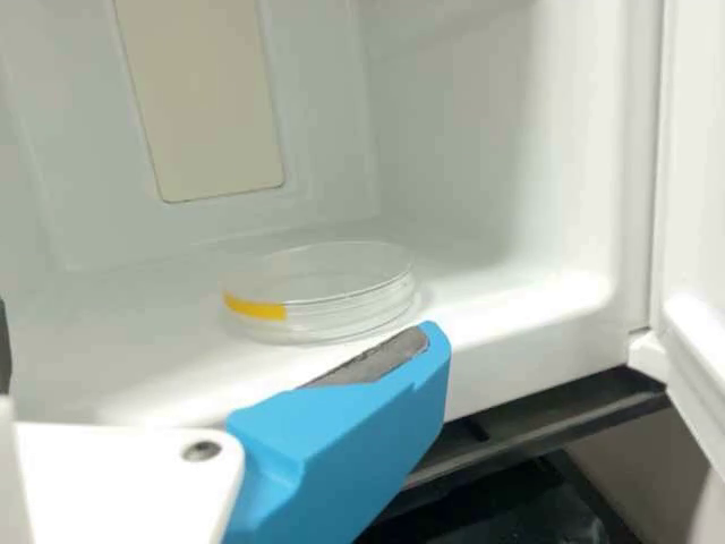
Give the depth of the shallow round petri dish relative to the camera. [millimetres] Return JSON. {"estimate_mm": 196}
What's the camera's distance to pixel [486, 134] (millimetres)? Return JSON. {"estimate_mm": 274}
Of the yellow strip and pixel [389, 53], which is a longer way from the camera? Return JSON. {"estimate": "pixel [389, 53]"}
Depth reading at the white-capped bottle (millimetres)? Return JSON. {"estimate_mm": null}
